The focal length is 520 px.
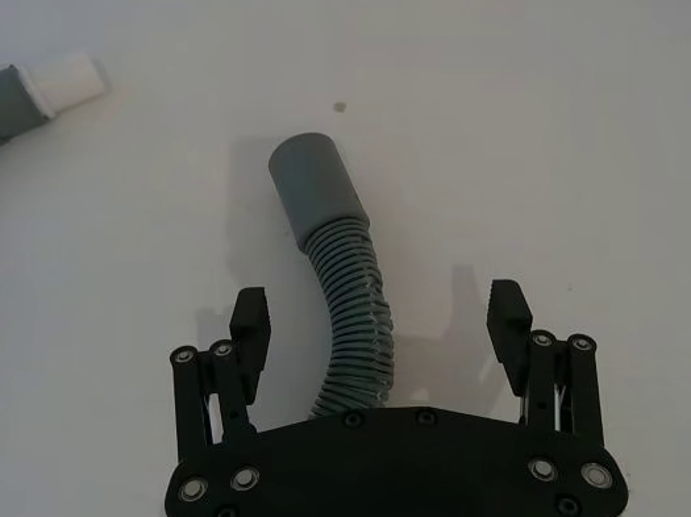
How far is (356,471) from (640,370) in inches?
4.56

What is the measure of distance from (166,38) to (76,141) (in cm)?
6.2

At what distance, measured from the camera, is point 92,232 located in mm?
191

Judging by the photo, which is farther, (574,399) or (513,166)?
(513,166)

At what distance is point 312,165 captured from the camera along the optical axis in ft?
0.567

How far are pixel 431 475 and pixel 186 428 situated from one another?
0.203 feet

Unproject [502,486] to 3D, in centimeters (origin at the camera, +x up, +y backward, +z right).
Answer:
(-4.4, -10.1, 3.1)

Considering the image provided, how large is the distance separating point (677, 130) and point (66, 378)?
0.809 ft

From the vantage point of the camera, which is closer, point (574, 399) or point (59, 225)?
point (574, 399)

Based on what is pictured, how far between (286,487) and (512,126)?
165mm

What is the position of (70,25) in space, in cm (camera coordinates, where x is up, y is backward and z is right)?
(10.7, -23.4, -12.6)

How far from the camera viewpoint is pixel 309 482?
0.339ft

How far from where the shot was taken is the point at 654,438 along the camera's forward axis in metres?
0.161

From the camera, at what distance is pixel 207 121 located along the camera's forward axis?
0.209 meters

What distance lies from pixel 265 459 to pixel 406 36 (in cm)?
19.0

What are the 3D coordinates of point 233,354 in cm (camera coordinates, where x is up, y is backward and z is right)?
(-2.7, -14.8, -3.2)

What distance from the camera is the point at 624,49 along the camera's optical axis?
0.738ft

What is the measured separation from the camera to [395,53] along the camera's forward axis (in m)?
0.223

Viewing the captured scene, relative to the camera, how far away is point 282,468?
4.19 inches

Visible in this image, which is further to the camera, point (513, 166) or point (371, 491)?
point (513, 166)

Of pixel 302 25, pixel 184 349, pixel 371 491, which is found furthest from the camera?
pixel 302 25

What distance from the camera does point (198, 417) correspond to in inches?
5.18

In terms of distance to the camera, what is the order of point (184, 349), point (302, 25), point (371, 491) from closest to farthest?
point (371, 491) → point (184, 349) → point (302, 25)
